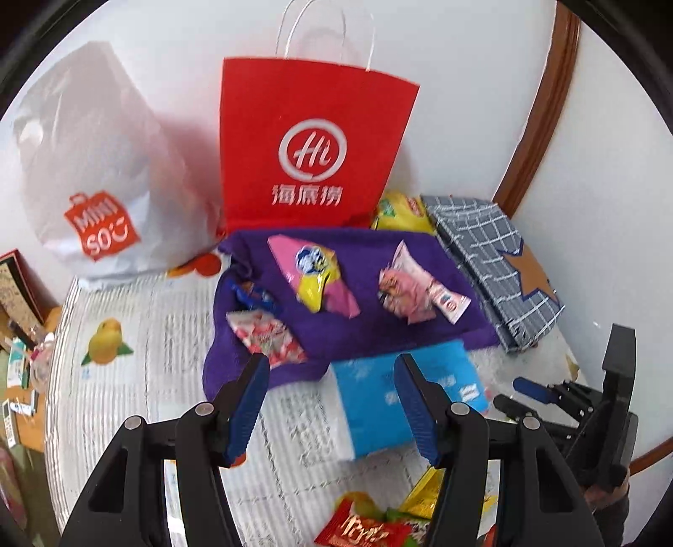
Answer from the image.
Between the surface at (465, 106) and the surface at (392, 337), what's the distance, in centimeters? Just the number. 48.4
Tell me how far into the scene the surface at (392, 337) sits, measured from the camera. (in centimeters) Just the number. 31.3
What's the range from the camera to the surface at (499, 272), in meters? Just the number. 0.424
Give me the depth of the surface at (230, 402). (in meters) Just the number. 0.078
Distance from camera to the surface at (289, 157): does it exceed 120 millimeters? Yes.
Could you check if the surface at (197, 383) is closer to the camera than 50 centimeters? Yes.
